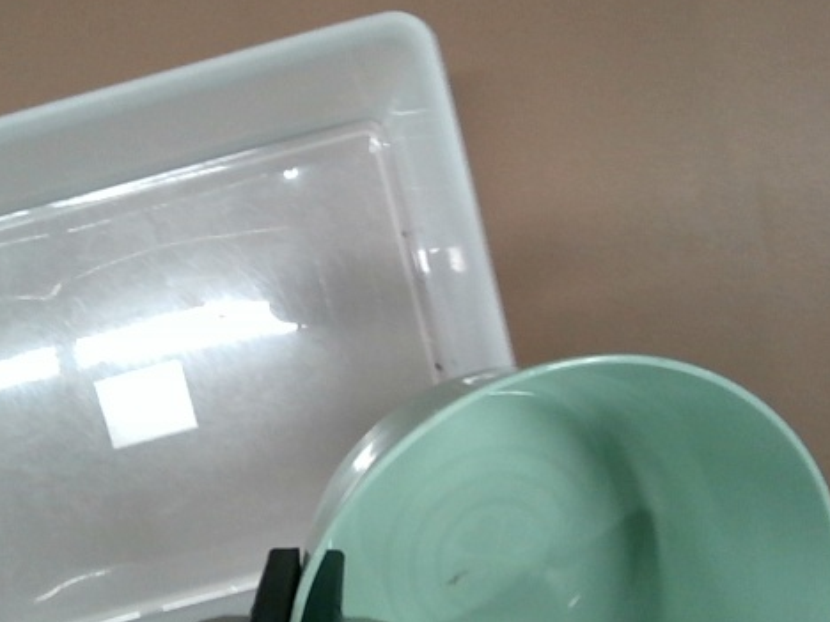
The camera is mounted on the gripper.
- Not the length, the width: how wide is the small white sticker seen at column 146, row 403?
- 4.5cm.
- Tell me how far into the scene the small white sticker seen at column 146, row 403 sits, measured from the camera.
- 35.5cm.
